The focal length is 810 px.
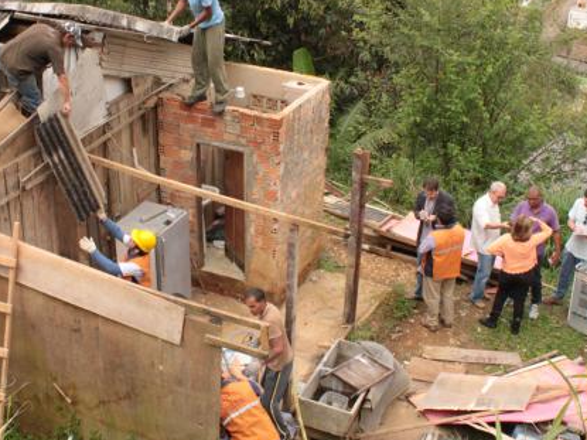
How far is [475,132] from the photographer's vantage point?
13713 mm

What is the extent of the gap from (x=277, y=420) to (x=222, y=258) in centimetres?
364

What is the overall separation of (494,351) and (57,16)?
20.5ft

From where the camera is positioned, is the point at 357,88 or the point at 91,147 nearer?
the point at 91,147

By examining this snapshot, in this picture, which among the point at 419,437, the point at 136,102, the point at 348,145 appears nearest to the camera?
the point at 419,437

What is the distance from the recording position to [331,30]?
63.3ft

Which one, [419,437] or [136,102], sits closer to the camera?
[419,437]

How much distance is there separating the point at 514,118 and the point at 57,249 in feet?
26.4

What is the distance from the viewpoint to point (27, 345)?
290 inches

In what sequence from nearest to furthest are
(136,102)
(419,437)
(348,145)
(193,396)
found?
(193,396)
(419,437)
(136,102)
(348,145)

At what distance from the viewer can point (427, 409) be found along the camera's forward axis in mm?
8499

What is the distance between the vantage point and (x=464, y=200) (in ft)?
43.7

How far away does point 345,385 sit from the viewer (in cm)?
839

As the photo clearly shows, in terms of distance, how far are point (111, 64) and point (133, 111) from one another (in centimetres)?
82

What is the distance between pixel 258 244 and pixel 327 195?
3810 millimetres

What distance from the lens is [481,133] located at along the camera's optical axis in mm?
13702

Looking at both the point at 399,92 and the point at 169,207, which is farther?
the point at 399,92

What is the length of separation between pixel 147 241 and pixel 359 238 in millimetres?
2422

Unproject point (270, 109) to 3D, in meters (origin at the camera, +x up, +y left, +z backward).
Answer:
(1.47, 0.30, -10.79)

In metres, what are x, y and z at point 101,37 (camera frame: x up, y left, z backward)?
(2.01, 2.11, -8.83)

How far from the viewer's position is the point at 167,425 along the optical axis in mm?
7063

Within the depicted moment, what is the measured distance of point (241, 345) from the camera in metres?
6.71

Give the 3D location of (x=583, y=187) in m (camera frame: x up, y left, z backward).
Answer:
(0.57, -5.06, -14.50)
